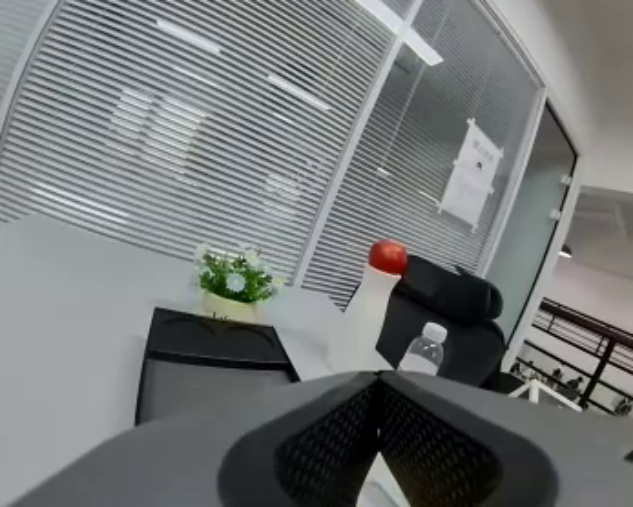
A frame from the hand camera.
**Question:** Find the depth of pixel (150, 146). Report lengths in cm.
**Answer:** 77.0 centimeters

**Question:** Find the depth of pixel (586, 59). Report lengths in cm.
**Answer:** 128.6 centimeters

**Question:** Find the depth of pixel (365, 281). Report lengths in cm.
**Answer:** 55.4 centimeters

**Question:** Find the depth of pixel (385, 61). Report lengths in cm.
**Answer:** 88.6 centimeters

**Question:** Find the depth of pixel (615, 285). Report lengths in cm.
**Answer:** 284.1 centimeters

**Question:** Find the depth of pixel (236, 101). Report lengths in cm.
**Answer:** 80.5 centimeters

